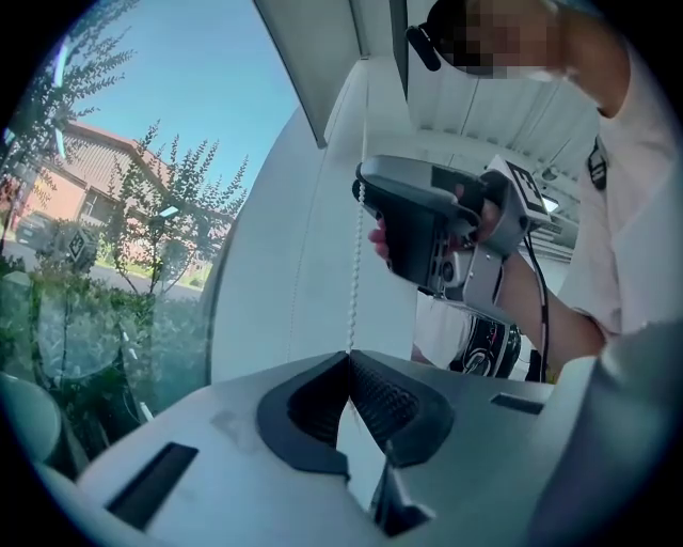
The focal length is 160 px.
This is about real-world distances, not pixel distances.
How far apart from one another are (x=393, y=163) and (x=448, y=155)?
6.053ft

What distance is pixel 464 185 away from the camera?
0.097m

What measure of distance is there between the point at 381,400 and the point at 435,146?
5.482 feet

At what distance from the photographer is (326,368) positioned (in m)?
0.078

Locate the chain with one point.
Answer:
(355,266)

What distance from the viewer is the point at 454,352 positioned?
52.2cm

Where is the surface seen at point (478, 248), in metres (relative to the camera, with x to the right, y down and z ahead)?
(0.101, -0.018, 0.099)

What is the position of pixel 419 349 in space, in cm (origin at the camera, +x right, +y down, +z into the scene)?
(30.9, 31.3, 57.9)

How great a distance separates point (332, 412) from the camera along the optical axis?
7.7cm

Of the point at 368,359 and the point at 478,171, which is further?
the point at 478,171

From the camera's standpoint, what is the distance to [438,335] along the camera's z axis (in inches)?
21.97

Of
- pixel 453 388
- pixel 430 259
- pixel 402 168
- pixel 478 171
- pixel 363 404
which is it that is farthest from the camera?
pixel 478 171

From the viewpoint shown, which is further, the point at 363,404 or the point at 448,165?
the point at 448,165

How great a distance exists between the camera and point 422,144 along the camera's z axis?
105.9 cm

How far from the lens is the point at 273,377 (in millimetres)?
65

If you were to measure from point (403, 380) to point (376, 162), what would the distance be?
0.478 ft

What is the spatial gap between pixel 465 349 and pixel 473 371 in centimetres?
9.3

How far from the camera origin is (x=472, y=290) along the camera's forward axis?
102 millimetres
